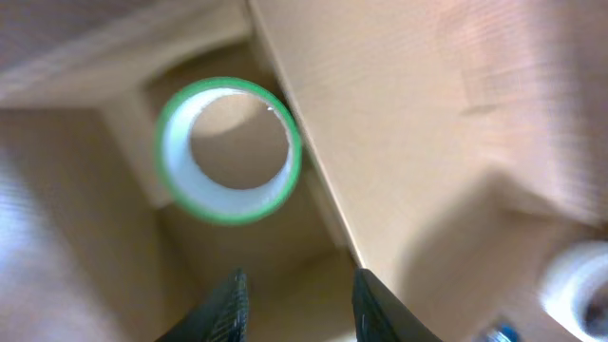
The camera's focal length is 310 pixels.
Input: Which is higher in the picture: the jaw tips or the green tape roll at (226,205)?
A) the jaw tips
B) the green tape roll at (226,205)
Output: B
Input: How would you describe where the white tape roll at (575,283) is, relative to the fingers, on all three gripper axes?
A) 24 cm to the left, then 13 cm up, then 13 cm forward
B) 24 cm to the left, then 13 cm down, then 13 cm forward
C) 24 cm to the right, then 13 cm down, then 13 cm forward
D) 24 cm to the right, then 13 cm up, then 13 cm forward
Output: C
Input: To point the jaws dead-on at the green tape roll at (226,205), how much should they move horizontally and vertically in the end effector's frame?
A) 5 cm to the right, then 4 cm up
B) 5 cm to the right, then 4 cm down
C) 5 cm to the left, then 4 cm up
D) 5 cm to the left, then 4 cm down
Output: D
